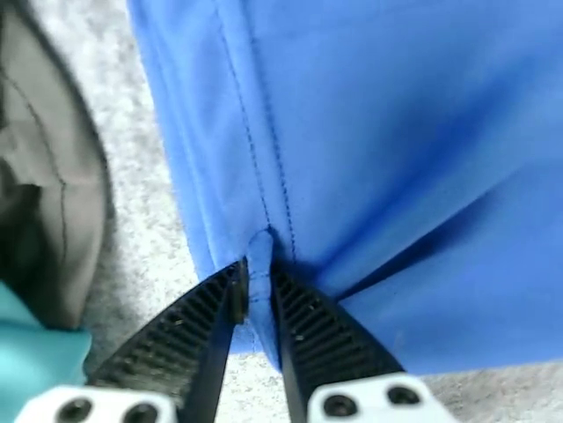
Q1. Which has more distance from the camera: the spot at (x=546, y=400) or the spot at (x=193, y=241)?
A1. Between the spot at (x=193, y=241) and the spot at (x=546, y=400), the greater distance from the camera belongs to the spot at (x=546, y=400).

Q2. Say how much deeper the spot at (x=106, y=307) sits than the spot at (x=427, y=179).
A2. The front-to-back separation from the spot at (x=427, y=179) back to the spot at (x=106, y=307) is 1.0 inches.

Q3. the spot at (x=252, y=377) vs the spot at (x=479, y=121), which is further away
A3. Of the spot at (x=252, y=377) and the spot at (x=479, y=121), the more distant from the viewpoint is the spot at (x=252, y=377).

